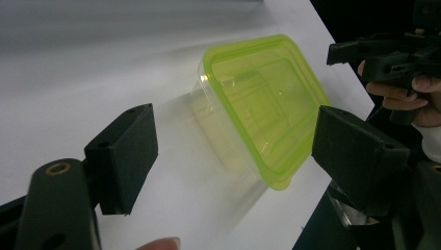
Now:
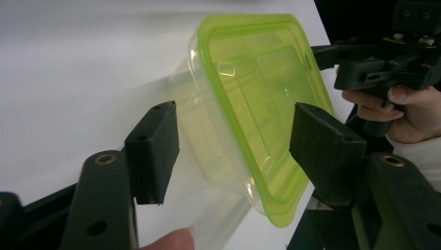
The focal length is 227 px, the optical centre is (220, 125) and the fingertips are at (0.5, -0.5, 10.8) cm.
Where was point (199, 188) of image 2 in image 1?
[218, 172]
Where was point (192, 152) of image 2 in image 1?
[211, 146]
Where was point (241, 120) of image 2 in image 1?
[248, 124]
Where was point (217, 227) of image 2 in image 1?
[235, 203]
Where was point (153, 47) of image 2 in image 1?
[176, 73]
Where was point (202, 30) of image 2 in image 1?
[206, 57]
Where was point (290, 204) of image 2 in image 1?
[287, 176]
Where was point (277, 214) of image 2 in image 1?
[275, 181]
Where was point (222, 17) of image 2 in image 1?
[221, 47]
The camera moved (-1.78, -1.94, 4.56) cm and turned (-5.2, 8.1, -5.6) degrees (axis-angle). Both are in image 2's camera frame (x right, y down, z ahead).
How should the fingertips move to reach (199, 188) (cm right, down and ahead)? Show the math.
In image 1: (218, 172)
Lens distortion: small
With the camera's turn undone = (218, 172) rotated by (5.2, -8.1, 5.6) degrees = (182, 149)
Shift in y = 149 - 188 = -39 px
Pixels from centre = 149 - 125 = 24 px
Depth = (focal length * move down - pixels from centre * move ahead) / shift = (227 * (-1.94) - 24 * 4.56) / (-39) = (-440.38 - 109.44) / (-39) = -549.82 / (-39) = 14.1 cm
Right of the camera = (x - centre x) * depth / focal length = (199 - 220) * 14.1 / 227 = -1.3 cm
Down from the camera = (y - centre y) * depth / focal length = (188 - 125) * 14.1 / 227 = 3.9 cm
From the fingertips = (right, down, depth) - fingertips = (-1.3, 3.9, 14.1) - (0.5, -0.5, 10.8) = (-1.8, 4.4, 3.3) cm
Would the fingertips close on that exact spot? no
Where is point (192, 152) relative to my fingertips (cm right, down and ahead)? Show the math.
In image 1: (211, 146)
Lens distortion: small
With the camera's turn undone = (211, 146) rotated by (5.2, -8.1, 5.6) degrees = (178, 123)
Shift in y = 123 - 152 = -29 px
Pixels from centre = 123 - 125 = -2 px
Depth = (focal length * move down - pixels from centre * move ahead) / shift = (227 * (-1.94) - (-2) * 4.56) / (-29) = (-440.38 - (-9.12)) / (-29) = -431.26 / (-29) = 14.9 cm
Right of the camera = (x - centre x) * depth / focal length = (192 - 220) * 14.9 / 227 = -1.8 cm
Down from the camera = (y - centre y) * depth / focal length = (152 - 125) * 14.9 / 227 = 1.8 cm
From the fingertips = (right, down, depth) - fingertips = (-1.8, 1.8, 14.9) - (0.5, -0.5, 10.8) = (-2.3, 2.3, 4.1) cm
Would the fingertips close on that exact spot? no
